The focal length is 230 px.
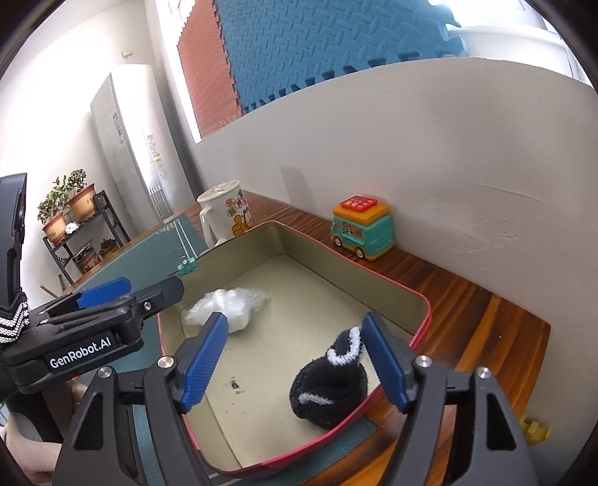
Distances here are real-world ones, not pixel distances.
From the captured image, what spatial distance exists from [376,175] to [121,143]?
146.8 centimetres

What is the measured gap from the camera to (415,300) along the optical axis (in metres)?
0.143

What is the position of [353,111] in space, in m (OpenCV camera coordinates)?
(0.070, -0.169, 0.226)

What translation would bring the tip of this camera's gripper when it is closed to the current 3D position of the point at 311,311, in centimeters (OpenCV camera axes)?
(1.8, 2.3, 10.4)

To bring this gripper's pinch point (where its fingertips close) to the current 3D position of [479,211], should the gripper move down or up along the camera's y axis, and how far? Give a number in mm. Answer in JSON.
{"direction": "up", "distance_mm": 77}

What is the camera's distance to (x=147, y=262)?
475mm

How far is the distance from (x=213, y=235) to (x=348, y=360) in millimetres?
349

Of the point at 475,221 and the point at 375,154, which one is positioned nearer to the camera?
the point at 475,221

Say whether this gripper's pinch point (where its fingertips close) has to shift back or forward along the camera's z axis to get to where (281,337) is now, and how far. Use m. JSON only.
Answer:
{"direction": "forward", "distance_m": 0.085}

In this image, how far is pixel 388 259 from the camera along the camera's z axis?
0.880ft

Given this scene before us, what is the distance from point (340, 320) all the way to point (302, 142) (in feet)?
0.913

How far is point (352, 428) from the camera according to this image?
0.413 ft

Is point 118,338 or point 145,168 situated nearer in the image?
point 118,338

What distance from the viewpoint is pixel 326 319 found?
0.720 ft

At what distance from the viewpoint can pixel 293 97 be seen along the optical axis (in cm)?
29.4

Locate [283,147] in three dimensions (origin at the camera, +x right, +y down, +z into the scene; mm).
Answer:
(-19, -202, 399)

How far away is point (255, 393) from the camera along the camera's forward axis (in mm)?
167

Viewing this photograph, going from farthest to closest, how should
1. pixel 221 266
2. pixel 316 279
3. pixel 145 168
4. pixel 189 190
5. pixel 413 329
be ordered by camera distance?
pixel 189 190
pixel 145 168
pixel 221 266
pixel 316 279
pixel 413 329

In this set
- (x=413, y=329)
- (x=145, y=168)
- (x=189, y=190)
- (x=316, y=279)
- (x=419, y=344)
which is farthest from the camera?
(x=189, y=190)

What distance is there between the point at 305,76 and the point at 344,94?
0.132 meters

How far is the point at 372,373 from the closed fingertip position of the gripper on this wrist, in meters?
0.089

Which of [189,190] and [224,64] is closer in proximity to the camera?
[224,64]

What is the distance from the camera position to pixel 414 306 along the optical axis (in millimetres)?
147

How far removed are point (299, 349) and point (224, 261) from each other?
15.8 cm

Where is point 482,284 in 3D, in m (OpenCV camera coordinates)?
(0.203, 0.032, 0.185)

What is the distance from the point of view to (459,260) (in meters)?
0.204

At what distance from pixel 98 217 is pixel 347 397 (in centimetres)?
200.7
